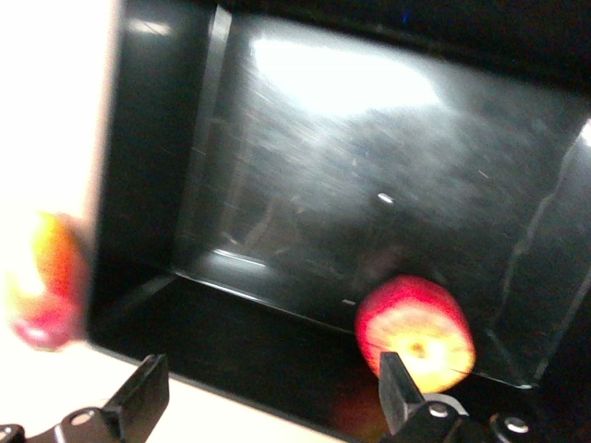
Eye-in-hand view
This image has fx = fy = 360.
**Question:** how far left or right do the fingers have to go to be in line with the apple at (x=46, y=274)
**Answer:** Roughly 7.7 inches to the left.

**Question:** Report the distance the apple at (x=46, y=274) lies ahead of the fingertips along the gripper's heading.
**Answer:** Around 5.0 inches to go.

